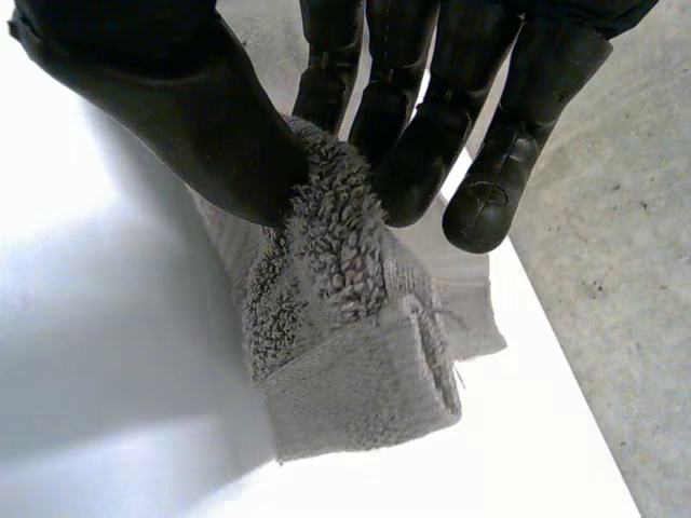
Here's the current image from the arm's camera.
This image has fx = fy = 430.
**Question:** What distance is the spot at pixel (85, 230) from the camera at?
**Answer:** 154 mm

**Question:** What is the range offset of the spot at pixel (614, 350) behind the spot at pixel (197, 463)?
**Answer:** 397 mm

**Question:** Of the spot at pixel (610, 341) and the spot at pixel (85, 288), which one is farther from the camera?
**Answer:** the spot at pixel (610, 341)

